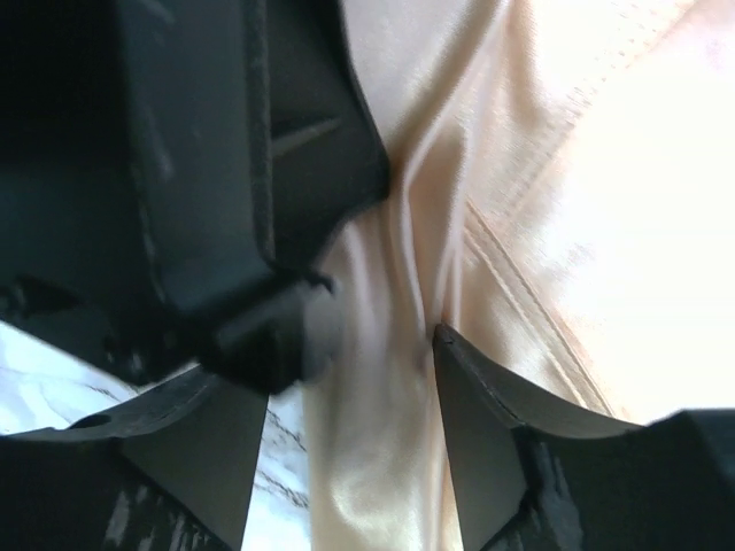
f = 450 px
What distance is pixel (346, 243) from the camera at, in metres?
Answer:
0.148 metres.
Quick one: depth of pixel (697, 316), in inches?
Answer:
5.8 inches.
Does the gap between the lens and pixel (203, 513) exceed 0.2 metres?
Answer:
No.
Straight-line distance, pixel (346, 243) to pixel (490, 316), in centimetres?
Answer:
5.5 centimetres.
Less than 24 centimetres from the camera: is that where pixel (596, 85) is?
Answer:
Yes.
